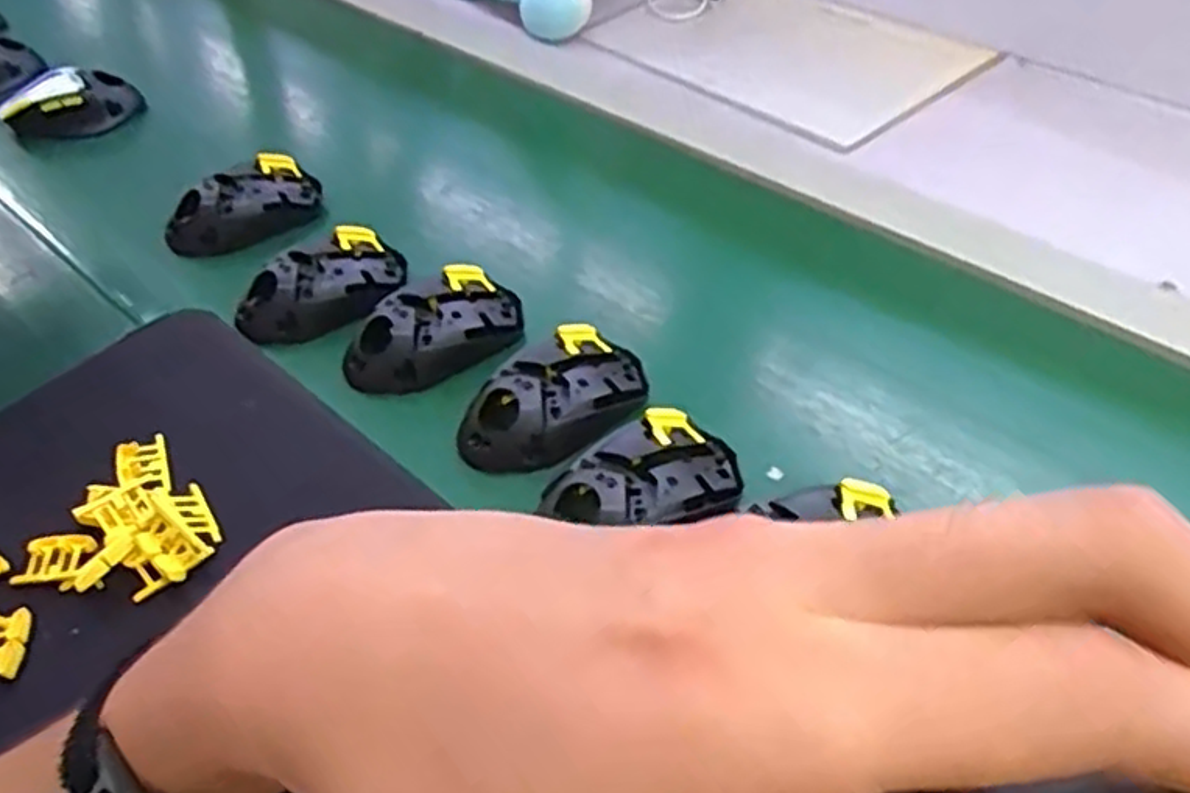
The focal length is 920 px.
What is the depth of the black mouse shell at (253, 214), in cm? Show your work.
Edge pixels: (163, 238), (320, 183)
True span ≈ 12.1 cm
Span in pixels = √((320 − 163)² + (238 − 183)²) = 166 px
Distance from the camera = focal length × true span ÷ span in pixels = 920 × 12.1 ÷ 166 = 67.1 cm
